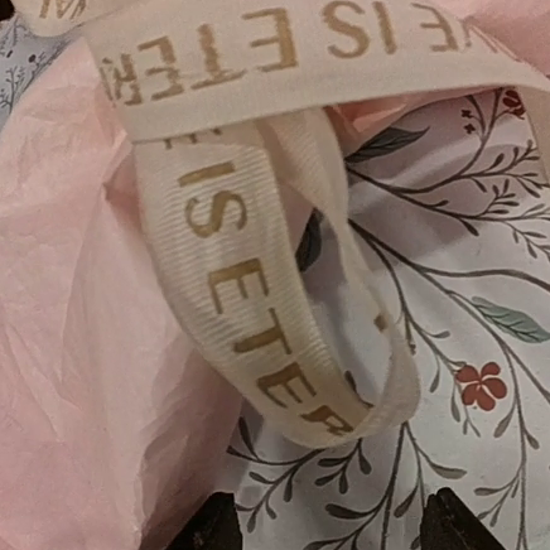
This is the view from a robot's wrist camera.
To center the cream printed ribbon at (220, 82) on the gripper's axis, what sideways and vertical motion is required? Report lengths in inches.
Left: 0.7 inches and up: 3.6 inches
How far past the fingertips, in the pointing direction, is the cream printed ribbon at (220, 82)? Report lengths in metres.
0.006 metres
